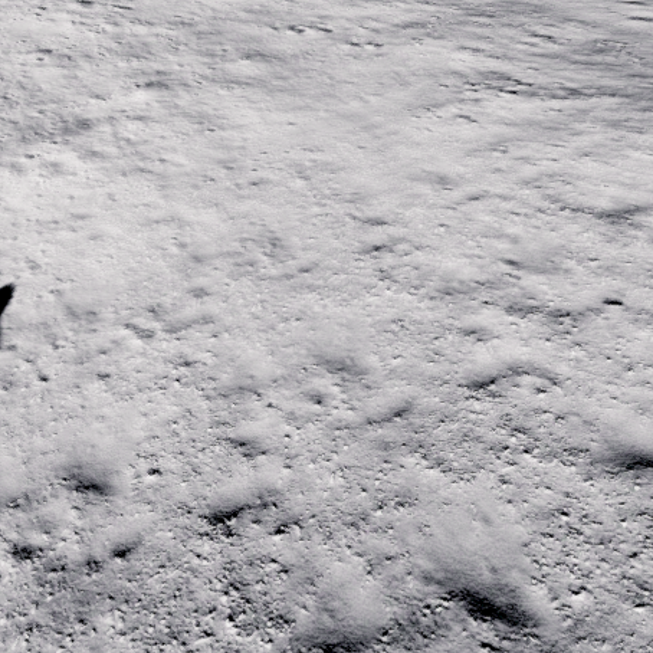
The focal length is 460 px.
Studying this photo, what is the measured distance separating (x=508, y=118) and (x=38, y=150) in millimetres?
14250

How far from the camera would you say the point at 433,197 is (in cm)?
1069

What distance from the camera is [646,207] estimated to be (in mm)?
8879

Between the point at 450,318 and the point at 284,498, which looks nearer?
the point at 284,498

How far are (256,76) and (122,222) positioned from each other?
26.9ft

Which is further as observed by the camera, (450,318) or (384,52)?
(384,52)

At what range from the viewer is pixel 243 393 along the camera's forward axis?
797 centimetres

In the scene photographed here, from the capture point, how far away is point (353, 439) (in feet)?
22.5

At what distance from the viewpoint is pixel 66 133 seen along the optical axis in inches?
617

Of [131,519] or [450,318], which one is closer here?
[131,519]

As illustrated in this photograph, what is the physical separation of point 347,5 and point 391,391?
70.8 ft

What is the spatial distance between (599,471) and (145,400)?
714 cm

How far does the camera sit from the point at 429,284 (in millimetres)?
8794

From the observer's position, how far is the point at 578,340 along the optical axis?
7066mm

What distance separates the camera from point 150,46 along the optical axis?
19.4 meters

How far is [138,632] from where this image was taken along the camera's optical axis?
569 centimetres

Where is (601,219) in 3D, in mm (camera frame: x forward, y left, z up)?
(8925, -5697, 2206)

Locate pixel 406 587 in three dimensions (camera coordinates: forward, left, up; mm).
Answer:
(5234, -947, -3009)

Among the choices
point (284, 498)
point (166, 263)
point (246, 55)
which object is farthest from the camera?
point (246, 55)

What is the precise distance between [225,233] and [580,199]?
8.19 meters

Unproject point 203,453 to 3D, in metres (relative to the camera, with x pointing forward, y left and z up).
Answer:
(7.34, 1.84, -1.96)

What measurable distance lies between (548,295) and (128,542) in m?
7.65

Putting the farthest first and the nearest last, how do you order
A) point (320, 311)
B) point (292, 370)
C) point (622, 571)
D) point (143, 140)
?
1. point (143, 140)
2. point (320, 311)
3. point (292, 370)
4. point (622, 571)
